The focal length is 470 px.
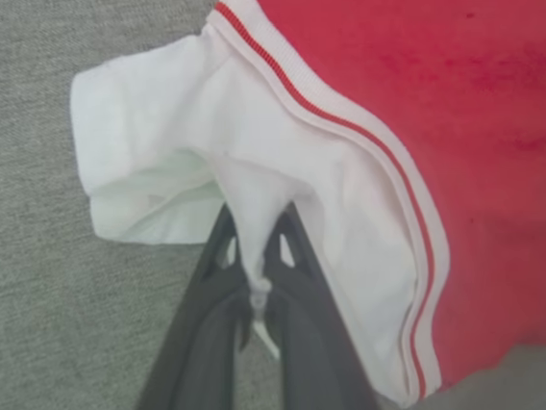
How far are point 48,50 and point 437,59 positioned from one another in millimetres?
138

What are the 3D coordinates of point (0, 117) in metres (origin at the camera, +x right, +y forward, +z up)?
(-0.084, 0.142, 0.027)

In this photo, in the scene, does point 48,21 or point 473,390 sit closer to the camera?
point 48,21

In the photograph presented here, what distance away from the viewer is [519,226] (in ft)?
0.568

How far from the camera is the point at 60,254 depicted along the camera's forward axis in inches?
5.67

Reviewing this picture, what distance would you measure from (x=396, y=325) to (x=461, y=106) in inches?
3.42

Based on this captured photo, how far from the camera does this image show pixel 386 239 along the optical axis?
0.148 metres

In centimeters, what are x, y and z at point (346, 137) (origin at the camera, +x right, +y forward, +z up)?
(2.4, 15.1, 2.2)

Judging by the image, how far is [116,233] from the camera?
147 mm

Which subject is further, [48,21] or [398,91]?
[398,91]

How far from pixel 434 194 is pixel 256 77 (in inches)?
2.79

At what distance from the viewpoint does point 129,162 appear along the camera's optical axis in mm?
139

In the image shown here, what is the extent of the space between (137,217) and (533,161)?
0.150 metres

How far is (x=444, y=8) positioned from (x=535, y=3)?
47 mm

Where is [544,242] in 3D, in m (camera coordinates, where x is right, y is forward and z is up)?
(0.103, 0.177, -0.014)

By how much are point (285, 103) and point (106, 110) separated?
0.055 meters

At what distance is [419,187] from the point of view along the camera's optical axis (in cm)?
15.5

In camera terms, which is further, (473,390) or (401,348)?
(473,390)

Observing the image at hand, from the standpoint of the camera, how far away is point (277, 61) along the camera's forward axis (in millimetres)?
153

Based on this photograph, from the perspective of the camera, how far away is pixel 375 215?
148mm

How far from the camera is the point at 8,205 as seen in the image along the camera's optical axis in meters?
0.141
